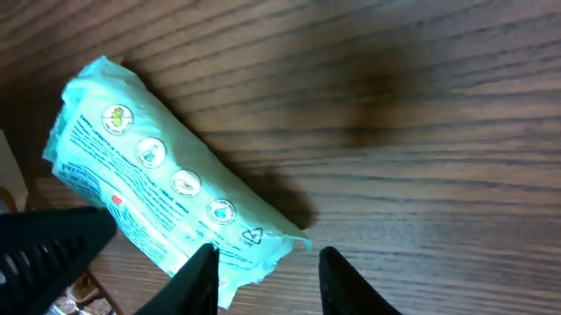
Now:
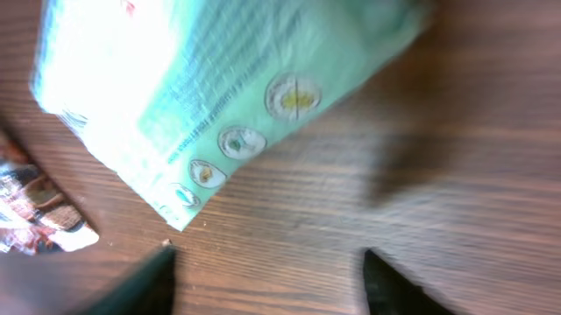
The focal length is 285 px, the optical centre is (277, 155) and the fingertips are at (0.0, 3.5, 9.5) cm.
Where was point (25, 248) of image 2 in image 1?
out of view
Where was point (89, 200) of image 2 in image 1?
[121, 293]
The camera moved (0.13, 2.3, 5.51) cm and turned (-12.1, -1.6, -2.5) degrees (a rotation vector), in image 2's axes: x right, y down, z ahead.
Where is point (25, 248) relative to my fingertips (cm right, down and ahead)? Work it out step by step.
In image 1: out of view, so can't triangulate
Depth by eye ≈ 18.9 cm
Right of the camera ≈ -16.9 cm
Down from the camera ≈ 6.3 cm
From the fingertips = (right, down, depth) - fingertips = (-16.9, 6.3, 18.9) - (0.0, 3.5, 9.5) = (-16.9, 2.8, 9.4) cm
Would closing now pinch that exact spot? no
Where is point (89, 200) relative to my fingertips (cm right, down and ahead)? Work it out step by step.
In image 1: (121, 293)
Lens distortion: small
Corrected for the turn = (121, 293) rotated by (12.1, 1.6, 2.5) degrees = (138, 217)
Shift in x = 138 - 89 = 49 px
Pixels from centre = 138 - 277 = -139 px
Depth = (focal length · move right - pixels from centre · move ahead) / shift = (285 · 0.13 - (-139) · 5.51) / 49 = (37.05 - (-765.89)) / 49 = 802.94 / 49 = 16.4 cm
Right of the camera = (x - centre x) · depth / focal length = (89 - 277) · 16.4 / 285 = -10.8 cm
Down from the camera = (y - centre y) · depth / focal length = (200 - 155) · 16.4 / 285 = 2.6 cm
From the fingertips = (right, down, depth) - fingertips = (-10.8, 2.6, 16.4) - (0.0, 3.5, 9.5) = (-10.8, -0.9, 6.9) cm
Would closing now pinch that exact spot? no
